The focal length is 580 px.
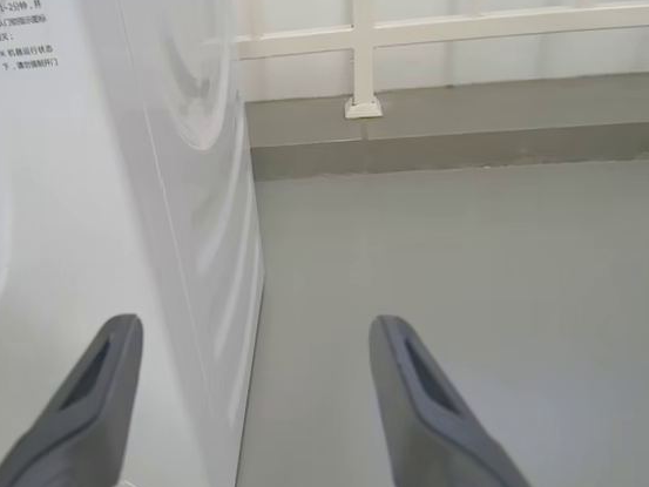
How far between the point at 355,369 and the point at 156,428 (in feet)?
1.082

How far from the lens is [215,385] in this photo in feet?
1.592

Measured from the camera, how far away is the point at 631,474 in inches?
22.57

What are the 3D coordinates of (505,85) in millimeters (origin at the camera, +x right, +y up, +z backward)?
(362, 322, -1240)

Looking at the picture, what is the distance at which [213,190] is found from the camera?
0.493 m

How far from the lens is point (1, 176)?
0.297 meters

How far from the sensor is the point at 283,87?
3.929 feet

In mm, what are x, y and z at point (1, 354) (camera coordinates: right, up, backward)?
(-218, -77, -367)

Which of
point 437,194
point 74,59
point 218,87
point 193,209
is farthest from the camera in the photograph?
point 437,194

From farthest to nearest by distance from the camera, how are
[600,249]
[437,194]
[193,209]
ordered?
[437,194], [600,249], [193,209]

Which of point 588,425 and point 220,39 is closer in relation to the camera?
point 220,39

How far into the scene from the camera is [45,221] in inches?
11.98

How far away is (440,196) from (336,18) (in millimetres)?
388

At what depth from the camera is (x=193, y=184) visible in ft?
1.392

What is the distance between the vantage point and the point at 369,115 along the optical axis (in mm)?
1145

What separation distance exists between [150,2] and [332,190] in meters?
0.739

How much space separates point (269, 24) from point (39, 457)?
112.3 cm

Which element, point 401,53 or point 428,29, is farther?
point 401,53

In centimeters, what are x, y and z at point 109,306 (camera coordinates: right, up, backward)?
(-13.0, -3.9, -33.9)

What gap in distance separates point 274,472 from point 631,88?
3.350 ft

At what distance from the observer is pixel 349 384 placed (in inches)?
26.62

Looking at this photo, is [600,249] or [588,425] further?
[600,249]

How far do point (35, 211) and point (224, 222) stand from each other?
0.242 m
